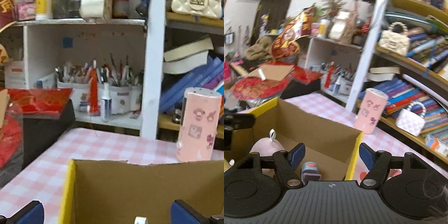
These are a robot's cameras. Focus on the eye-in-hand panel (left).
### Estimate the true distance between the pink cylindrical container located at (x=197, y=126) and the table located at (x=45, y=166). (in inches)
About 12.9 inches.

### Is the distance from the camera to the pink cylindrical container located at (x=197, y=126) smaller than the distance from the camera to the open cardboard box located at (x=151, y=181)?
No.

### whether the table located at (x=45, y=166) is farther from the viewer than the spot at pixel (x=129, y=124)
No.

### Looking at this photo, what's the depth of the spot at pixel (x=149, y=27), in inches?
About 22.9 inches.

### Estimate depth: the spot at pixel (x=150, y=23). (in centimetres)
About 57.9 centimetres.

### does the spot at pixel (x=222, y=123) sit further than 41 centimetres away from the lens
Yes.

